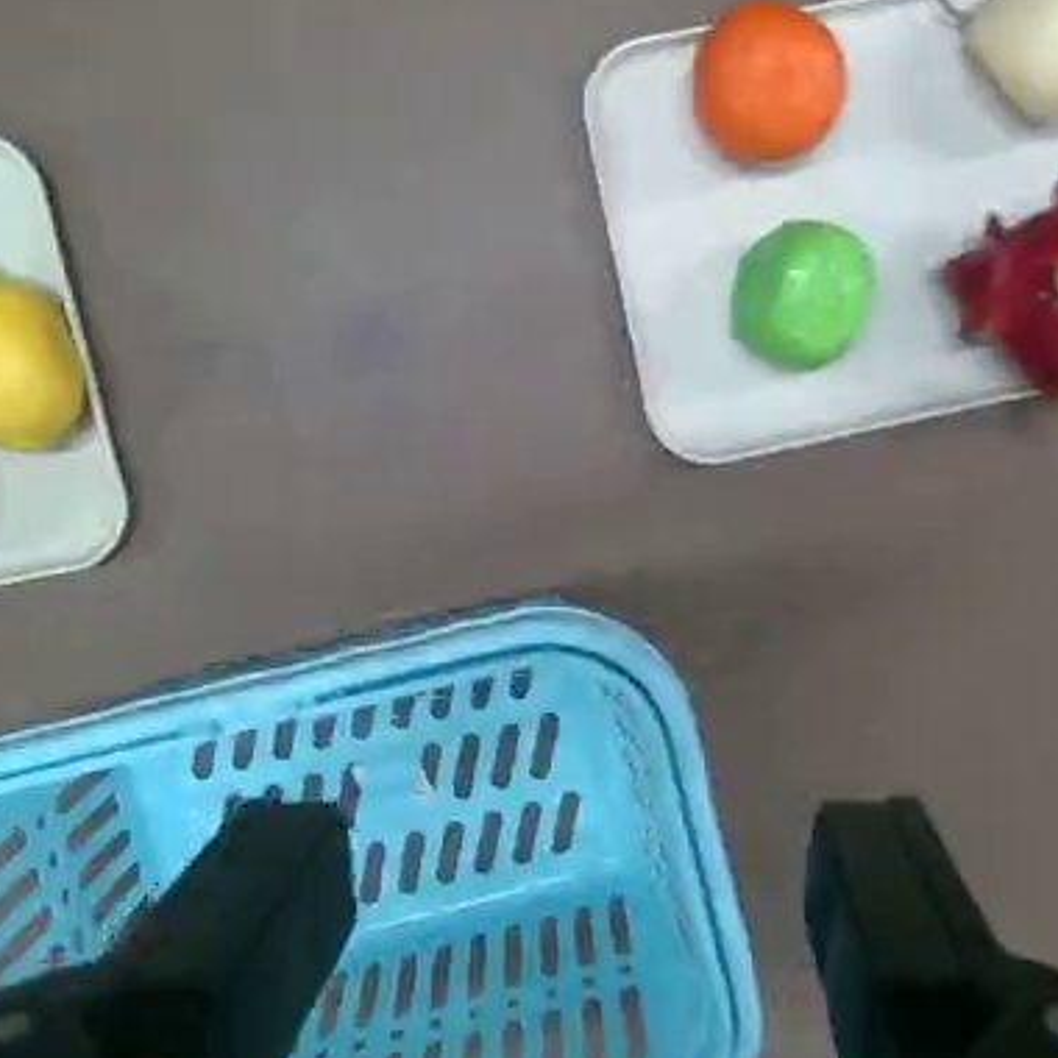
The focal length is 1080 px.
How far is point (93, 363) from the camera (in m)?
0.542
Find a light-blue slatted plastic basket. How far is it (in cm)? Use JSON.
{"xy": [547, 967], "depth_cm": 54.6}
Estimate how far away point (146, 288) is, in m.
0.540
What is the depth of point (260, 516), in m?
0.561
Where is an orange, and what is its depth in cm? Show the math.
Position in the image: (769, 76)
Edge pixels: (694, 80), (845, 80)
Span in pixels = 845 - 694 = 151 px
Real span: about 6.9 cm
Depth = focal length * real span / span in pixels = 1080 * 6.9 / 151 = 49.4 cm
